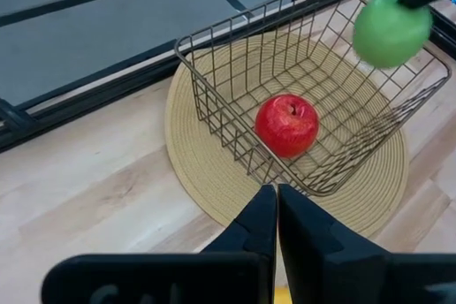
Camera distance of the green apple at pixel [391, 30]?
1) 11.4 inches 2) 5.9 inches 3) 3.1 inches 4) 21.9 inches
1) 11.4 inches
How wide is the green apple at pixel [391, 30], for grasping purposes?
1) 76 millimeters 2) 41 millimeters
1) 76 millimeters
